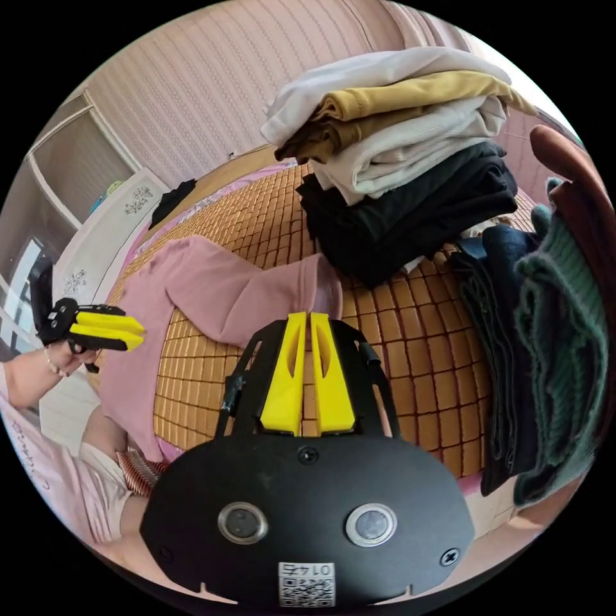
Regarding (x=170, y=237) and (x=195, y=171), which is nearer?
(x=170, y=237)

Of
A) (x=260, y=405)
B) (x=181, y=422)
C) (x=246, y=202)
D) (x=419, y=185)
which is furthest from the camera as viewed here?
(x=246, y=202)

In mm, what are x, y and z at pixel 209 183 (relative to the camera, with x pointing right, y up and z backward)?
(-750, 974, -1016)

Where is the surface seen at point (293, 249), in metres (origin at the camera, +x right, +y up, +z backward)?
(-0.032, 0.129, -0.344)

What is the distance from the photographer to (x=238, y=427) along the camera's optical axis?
0.055m

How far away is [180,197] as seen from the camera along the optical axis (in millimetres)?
1143

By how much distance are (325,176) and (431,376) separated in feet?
0.993

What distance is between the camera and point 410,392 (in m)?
0.180

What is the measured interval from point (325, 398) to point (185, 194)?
1.899 m

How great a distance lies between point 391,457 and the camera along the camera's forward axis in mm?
41

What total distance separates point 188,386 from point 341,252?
1.119ft

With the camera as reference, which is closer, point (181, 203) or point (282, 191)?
point (282, 191)

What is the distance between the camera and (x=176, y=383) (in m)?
0.283

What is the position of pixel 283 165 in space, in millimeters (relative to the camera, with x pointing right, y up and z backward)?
(-122, 681, -655)

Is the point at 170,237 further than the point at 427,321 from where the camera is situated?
Yes

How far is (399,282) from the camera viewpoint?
244mm

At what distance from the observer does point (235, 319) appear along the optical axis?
266 mm

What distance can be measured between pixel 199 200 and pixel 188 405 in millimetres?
1138

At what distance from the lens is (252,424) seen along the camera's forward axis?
0.056m

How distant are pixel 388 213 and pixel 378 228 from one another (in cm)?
2.1

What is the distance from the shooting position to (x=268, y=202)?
1.599 ft

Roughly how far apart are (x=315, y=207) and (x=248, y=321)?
21.5cm

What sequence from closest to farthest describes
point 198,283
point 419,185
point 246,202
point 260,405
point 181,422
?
point 260,405 → point 419,185 → point 181,422 → point 198,283 → point 246,202
